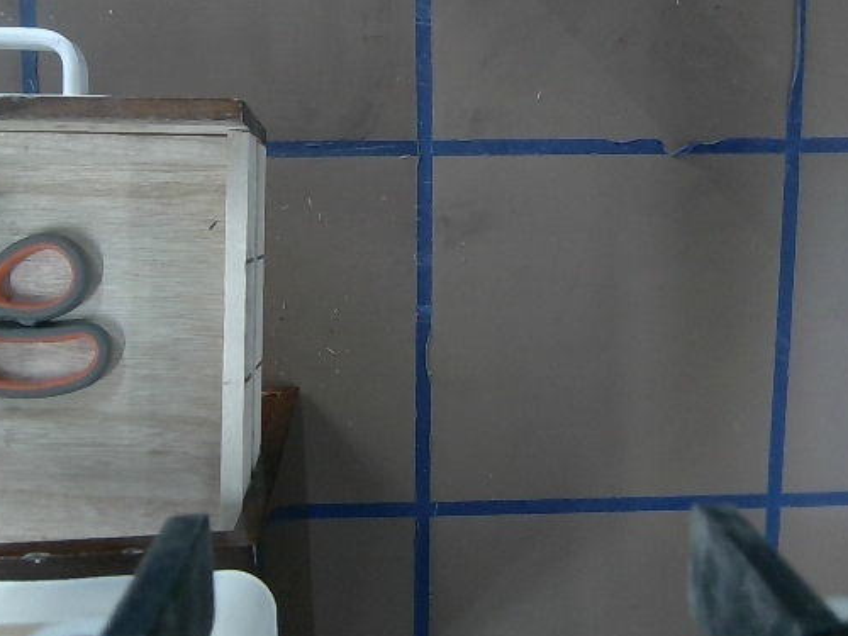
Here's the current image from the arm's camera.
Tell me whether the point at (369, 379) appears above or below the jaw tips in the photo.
above
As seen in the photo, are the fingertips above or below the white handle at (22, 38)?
below
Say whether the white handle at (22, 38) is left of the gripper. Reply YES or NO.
YES
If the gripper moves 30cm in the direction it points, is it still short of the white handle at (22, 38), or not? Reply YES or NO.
NO
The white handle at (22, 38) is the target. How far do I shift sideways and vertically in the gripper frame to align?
17.4cm left, 12.6cm up
